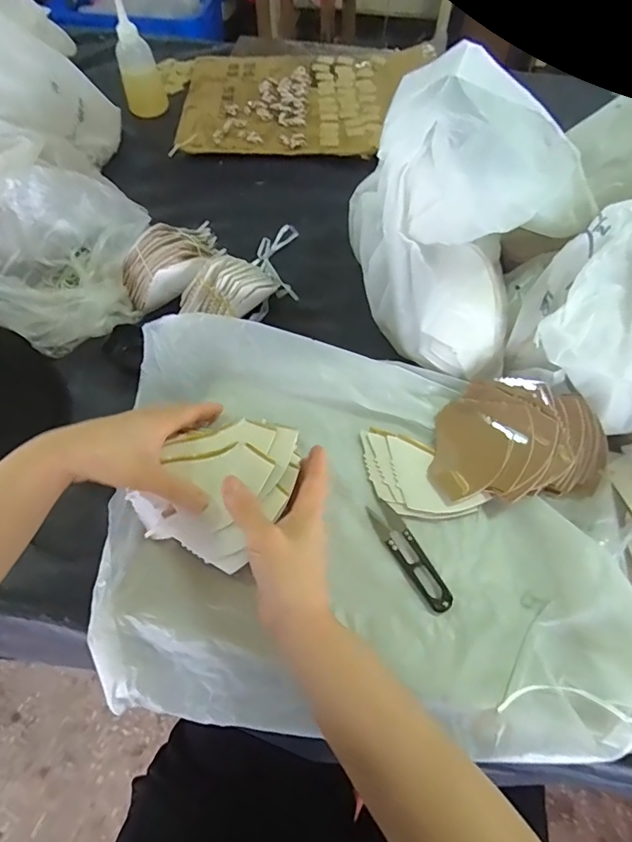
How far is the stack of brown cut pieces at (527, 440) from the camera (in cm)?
43.3
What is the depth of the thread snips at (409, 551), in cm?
39.8
